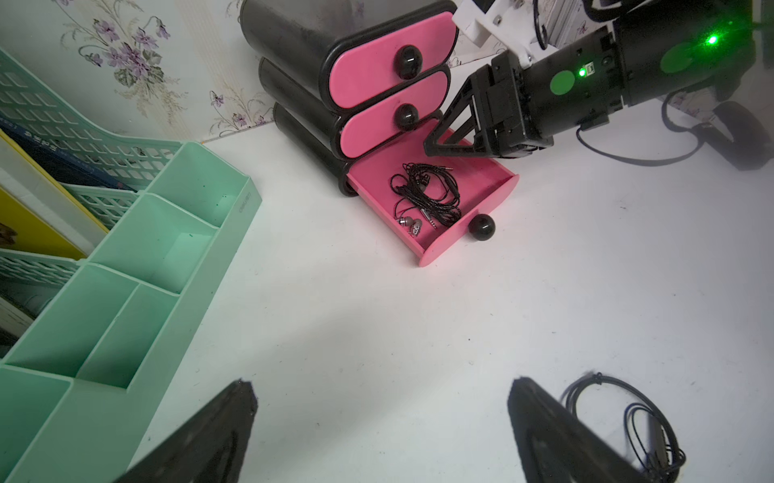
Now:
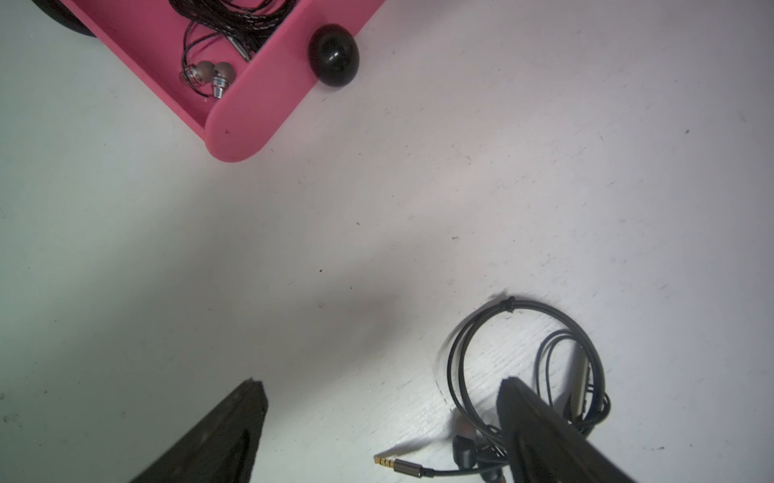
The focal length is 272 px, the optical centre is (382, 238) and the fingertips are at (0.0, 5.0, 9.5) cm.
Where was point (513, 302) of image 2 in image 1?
[601, 377]
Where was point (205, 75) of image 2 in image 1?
[408, 222]
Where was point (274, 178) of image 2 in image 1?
[437, 280]
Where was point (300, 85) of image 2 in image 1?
[458, 236]
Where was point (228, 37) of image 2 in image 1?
[421, 208]
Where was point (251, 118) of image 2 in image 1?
[437, 249]
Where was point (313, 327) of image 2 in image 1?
[465, 377]
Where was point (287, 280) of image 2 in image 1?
[446, 342]
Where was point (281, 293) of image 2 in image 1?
[442, 350]
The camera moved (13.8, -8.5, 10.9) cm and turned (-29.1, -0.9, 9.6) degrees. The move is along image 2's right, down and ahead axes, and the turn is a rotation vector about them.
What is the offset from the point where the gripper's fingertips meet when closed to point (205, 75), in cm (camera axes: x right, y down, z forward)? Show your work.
Same point in image 1: (408, 222)
Lens distortion: small
Corrected for the turn = (408, 222) rotated by (29.1, 0.9, -9.6) degrees = (401, 60)
Disparity in x = 401 - 205 = 196 px
Pixels from centre = 401 - 382 = 19 px
Depth = (focal length * move right - pixels from centre * move ahead) / disparity = (272 * 13.8 - 19 * 10.9) / 196 = (3753.6 - 207.1) / 196 = 3546.5 / 196 = 18.1 cm
Right of the camera ~ -11.8 cm
Down from the camera ~ -10.2 cm
From the fingertips = (right, down, depth) - fingertips = (-11.8, -10.2, 18.1) - (0.0, 5.0, 9.5) = (-11.8, -15.2, 8.6) cm
Would closing now pinch that exact spot? no
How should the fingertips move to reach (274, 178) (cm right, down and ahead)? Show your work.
Same point in image 1: (437, 280)
Lens distortion: small
Corrected for the turn = (437, 280) rotated by (29.1, 0.9, -9.6) degrees = (440, 127)
Disparity in x = 440 - 274 = 166 px
Pixels from centre = 440 - 382 = 58 px
Depth = (focal length * move right - pixels from centre * move ahead) / disparity = (272 * 13.8 - 58 * 10.9) / 166 = (3753.6 - 632.2) / 166 = 3121.4 / 166 = 18.8 cm
Right of the camera ~ -7.5 cm
Down from the camera ~ -3.9 cm
From the fingertips = (right, down, depth) - fingertips = (-7.5, -3.9, 18.8) - (0.0, 5.0, 9.5) = (-7.5, -8.9, 9.3) cm
Would closing now pinch that exact spot? no
